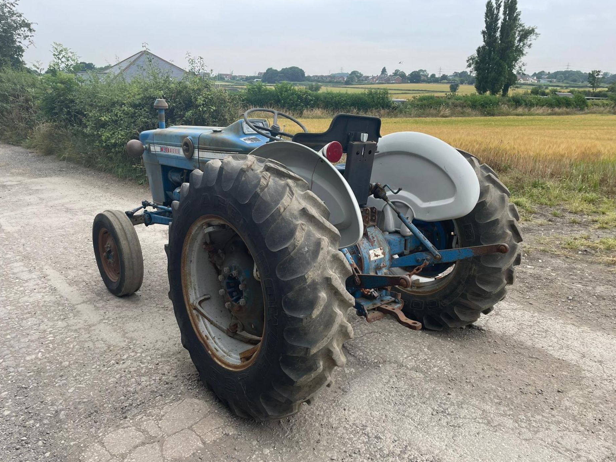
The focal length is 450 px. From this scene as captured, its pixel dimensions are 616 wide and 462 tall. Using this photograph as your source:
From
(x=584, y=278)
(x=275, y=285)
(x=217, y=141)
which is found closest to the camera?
(x=275, y=285)

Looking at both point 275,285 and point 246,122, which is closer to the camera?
point 275,285

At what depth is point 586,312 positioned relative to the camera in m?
3.76

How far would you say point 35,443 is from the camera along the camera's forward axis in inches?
87.2

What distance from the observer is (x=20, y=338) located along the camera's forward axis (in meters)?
3.26

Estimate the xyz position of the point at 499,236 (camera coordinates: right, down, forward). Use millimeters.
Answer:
(1218, 36, 2857)

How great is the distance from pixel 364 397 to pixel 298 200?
1.27 meters

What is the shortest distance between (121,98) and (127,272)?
26.2ft

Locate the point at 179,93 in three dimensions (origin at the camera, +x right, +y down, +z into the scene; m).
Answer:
(-2.93, -3.12, 10.23)

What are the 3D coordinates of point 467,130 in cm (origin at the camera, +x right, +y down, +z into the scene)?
(527, -333, 1484)

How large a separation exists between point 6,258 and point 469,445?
505cm

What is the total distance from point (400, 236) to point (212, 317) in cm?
128

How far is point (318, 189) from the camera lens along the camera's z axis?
2.42 m

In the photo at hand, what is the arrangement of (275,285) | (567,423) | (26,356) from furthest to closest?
(26,356)
(567,423)
(275,285)

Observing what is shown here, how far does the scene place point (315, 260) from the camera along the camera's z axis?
1884 mm

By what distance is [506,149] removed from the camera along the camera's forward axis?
9.05 meters

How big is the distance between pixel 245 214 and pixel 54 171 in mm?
10917

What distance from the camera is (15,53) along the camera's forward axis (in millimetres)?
24493

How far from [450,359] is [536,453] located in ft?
2.80

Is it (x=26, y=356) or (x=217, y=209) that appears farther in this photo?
(x=26, y=356)

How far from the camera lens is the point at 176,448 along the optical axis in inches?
84.6

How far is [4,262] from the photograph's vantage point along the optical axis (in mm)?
4862
